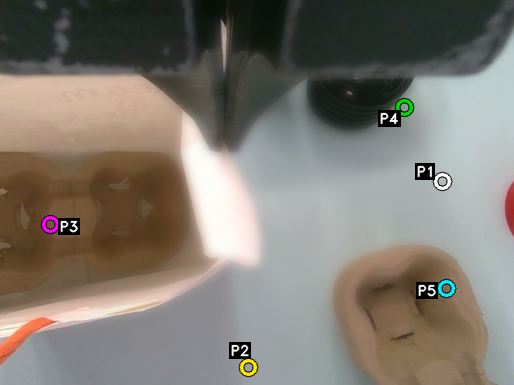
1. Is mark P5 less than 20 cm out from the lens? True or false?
False
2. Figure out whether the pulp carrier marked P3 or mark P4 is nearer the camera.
The pulp carrier marked P3, it seems.
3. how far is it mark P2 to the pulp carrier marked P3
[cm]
22.8 cm or so.
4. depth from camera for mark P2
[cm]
Maybe 36.1 cm.
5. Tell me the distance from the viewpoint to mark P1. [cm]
It's roughly 41.1 cm from the lens.
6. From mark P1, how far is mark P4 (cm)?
~9.0 cm
